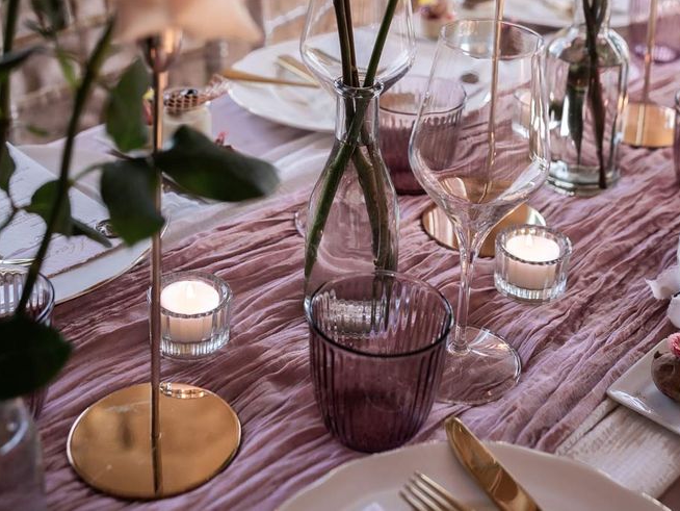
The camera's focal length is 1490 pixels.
The distance between the lens and the glass vase with narrow neck at <587, 95> is 45.0 inches.
For the ribbed purple glass tumbler at <377, 356> versus the clear glass bud vase at <352, 198>, closer to the camera is the ribbed purple glass tumbler.
Measured from the camera, the white plate at <445, 470> is 32.1 inches away.
The gold candlestick at <154, 410> appears at a camera distance of 32.3 inches.
The wine glass at <481, 173> lies at roughly 36.2 inches from the camera.
